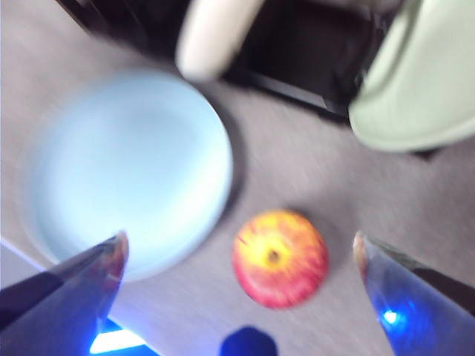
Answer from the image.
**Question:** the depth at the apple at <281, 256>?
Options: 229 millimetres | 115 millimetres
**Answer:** 229 millimetres

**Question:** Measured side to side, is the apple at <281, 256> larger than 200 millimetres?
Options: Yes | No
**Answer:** No

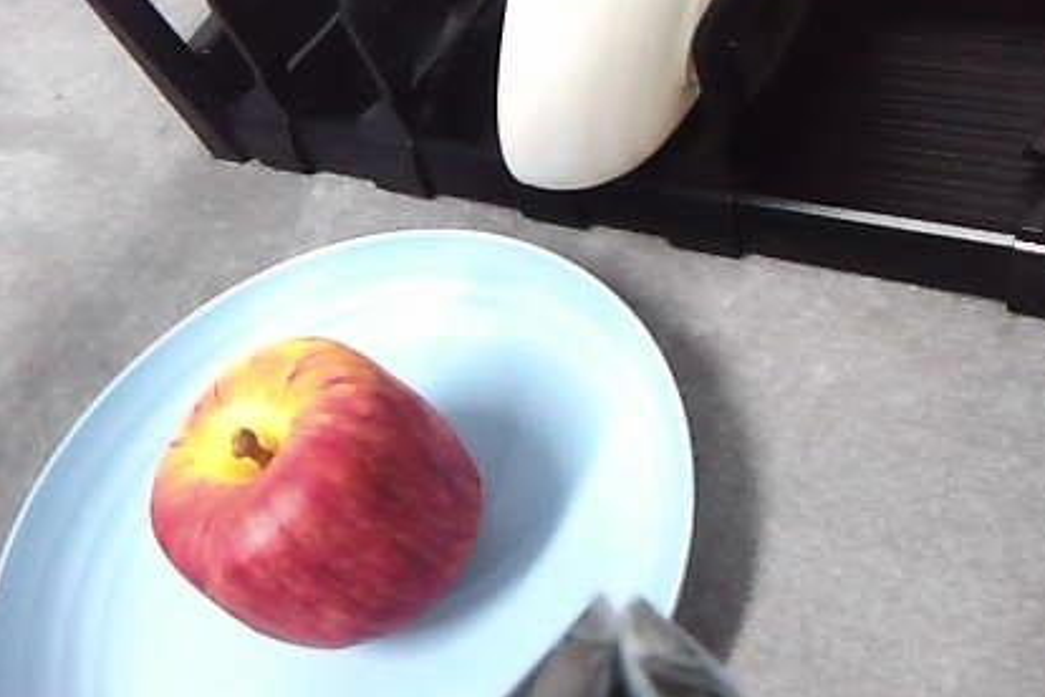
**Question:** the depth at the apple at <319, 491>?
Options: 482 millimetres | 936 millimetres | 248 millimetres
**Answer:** 248 millimetres

